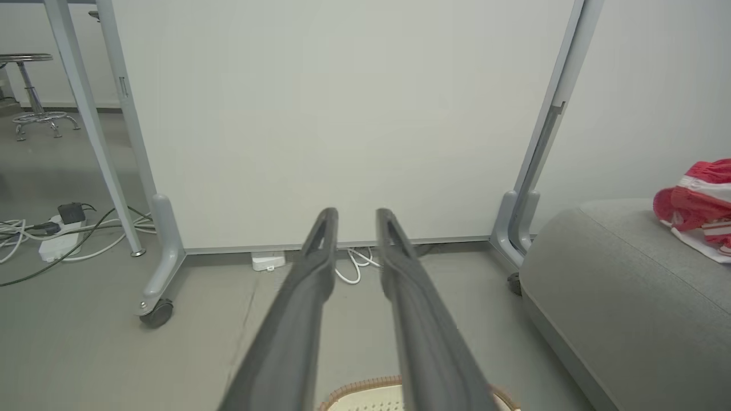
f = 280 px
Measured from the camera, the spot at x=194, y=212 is 70.0 cm away.
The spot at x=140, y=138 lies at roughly 59.8 cm from the camera.
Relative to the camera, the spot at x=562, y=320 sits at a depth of 52.7 cm.
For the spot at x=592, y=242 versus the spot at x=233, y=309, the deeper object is the spot at x=233, y=309.
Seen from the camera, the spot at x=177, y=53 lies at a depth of 53.7 cm.
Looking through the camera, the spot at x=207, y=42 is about 53.7 cm away.
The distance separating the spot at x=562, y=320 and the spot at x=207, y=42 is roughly 87.9 cm.
